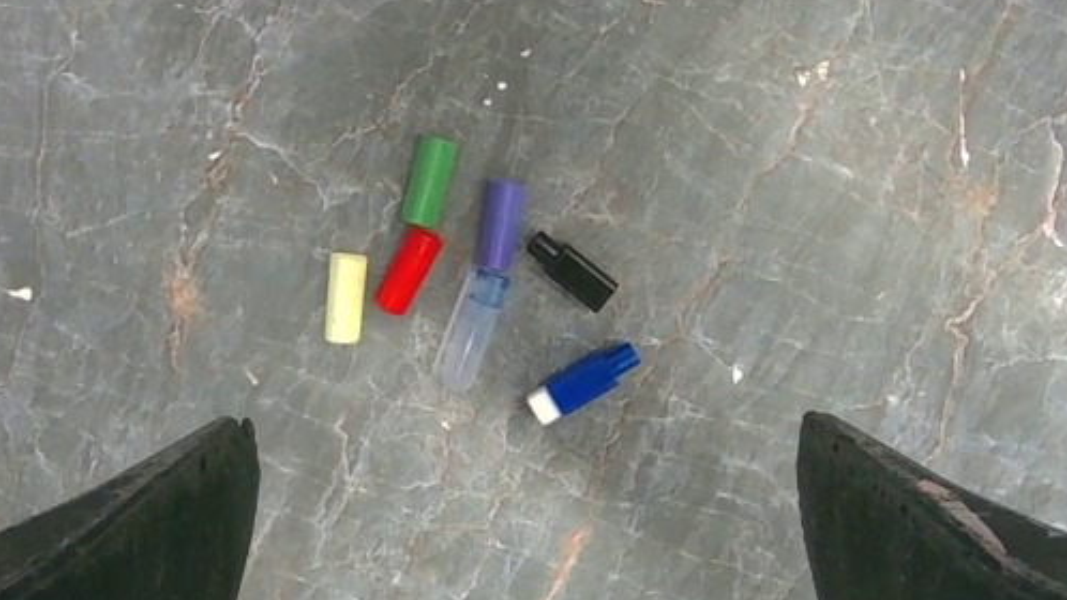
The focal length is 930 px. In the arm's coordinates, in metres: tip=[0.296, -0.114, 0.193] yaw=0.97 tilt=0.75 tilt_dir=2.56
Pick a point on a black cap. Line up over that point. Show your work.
Black cap: at (562, 260)
Spot straight below the gripper: (535, 302)
Gap right in the picture ≈ 0.010 m
Gap up in the picture ≈ 0.015 m
Picture right, in the arm's axes = (cos(yaw), sin(yaw)) = (cos(0.97), sin(0.97)) = (0.565, 0.825)
Picture up, in the arm's axes = (-sin(yaw), cos(yaw)) = (-0.825, 0.565)
Move = gap right · picture right + gap up · picture up = 0.010 · (0.565, 0.825) + 0.015 · (-0.825, 0.565) = (-0.007, 0.017) m
New position = tip + move = (0.296, -0.114) + (-0.007, 0.017) = (0.289, -0.097) m
Distance to move = √((-0.007)² + 0.017²) = 0.018 m
Lined up already (within 0.02 m)? 0.018 < 0.02, so yes
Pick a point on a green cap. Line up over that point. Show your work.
Green cap: at (436, 159)
Spot straight below the gripper: (535, 302)
Gap right in the picture ≈ -0.033 m
Gap up in the picture ≈ 0.050 m
Picture right, in the arm's axes = (cos(yaw), sin(yaw)) = (cos(0.97), sin(0.97)) = (0.565, 0.825)
Picture up, in the arm's axes = (-sin(yaw), cos(yaw)) = (-0.825, 0.565)
Move = gap right · picture right + gap up · picture up = -0.033 · (0.565, 0.825) + 0.050 · (-0.825, 0.565) = (-0.060, 0.001) m
New position = tip + move = (0.296, -0.114) + (-0.060, 0.001) = (0.236, -0.113) m
Distance to move = √((-0.060)² + 0.001²) = 0.060 m
Lined up already (within 0.02 m)? 0.060 ≥ 0.02, so no
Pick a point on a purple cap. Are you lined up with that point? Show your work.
Purple cap: at (504, 191)
Spot straight below the gripper: (535, 302)
Gap right in the picture ≈ -0.010 m
Gap up in the picture ≈ 0.039 m
Picture right, in the arm's axes = (cos(yaw), sin(yaw)) = (cos(0.97), sin(0.97)) = (0.565, 0.825)
Picture up, in the arm's axes = (-sin(yaw), cos(yaw)) = (-0.825, 0.565)
Move = gap right · picture right + gap up · picture up = -0.010 · (0.565, 0.825) + 0.039 · (-0.825, 0.565) = (-0.038, 0.014) m
New position = tip + move = (0.296, -0.114) + (-0.038, 0.014) = (0.258, -0.100) m
Distance to move = √((-0.038)² + 0.014²) = 0.040 m
Lined up (within 0.02 m)? 0.040 ≥ 0.02, so no
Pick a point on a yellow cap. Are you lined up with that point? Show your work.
Yellow cap: at (348, 281)
Spot straight below the gripper: (535, 302)
Gap right in the picture ≈ -0.064 m
Gap up in the picture ≈ 0.008 m
Picture right, in the arm's axes = (cos(yaw), sin(yaw)) = (cos(0.97), sin(0.97)) = (0.565, 0.825)
Picture up, in the arm's axes = (-sin(yaw), cos(yaw)) = (-0.825, 0.565)
Move = gap right · picture right + gap up · picture up = -0.064 · (0.565, 0.825) + 0.008 · (-0.825, 0.565) = (-0.043, -0.048) m
New position = tip + move = (0.296, -0.114) + (-0.043, -0.048) = (0.253, -0.162) m
Distance to move = √((-0.043)² + (-0.048)²) = 0.064 m
Lined up (within 0.02 m)? 0.064 ≥ 0.02, so no
